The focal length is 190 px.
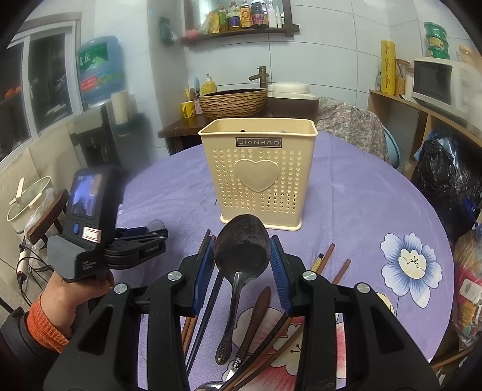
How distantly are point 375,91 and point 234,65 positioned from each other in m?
0.943

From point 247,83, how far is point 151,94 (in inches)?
24.35

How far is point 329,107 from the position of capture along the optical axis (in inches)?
29.71

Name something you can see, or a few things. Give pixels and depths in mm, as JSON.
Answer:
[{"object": "cream plastic holder", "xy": [259, 174], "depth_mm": 229}, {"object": "dark metal spoon", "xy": [242, 250], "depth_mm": 107}]

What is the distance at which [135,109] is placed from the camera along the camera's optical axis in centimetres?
87.5

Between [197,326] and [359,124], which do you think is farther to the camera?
[359,124]

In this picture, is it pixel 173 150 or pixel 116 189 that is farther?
pixel 173 150

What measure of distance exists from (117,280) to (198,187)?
248 millimetres

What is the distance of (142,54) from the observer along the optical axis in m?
0.679

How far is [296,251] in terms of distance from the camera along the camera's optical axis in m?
0.244

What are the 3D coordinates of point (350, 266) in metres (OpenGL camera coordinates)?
(0.150, -0.100, -0.209)

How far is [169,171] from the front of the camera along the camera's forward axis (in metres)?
0.470

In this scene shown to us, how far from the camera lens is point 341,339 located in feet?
0.440

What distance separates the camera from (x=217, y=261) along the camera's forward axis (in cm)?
10.8

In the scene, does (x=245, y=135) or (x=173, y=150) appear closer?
(x=245, y=135)

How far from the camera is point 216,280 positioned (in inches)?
8.54

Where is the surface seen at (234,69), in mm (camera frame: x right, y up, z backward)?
(-45, 823, -1022)

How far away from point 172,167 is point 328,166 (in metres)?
0.407
